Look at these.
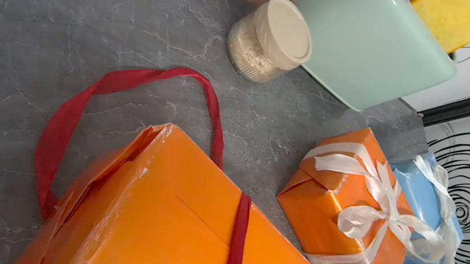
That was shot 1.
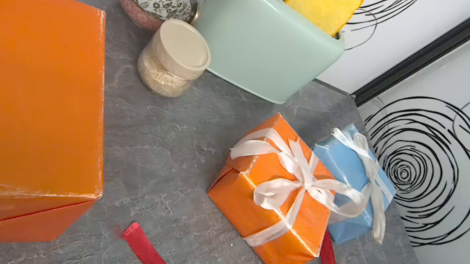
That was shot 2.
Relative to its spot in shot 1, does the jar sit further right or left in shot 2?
left
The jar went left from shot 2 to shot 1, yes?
no
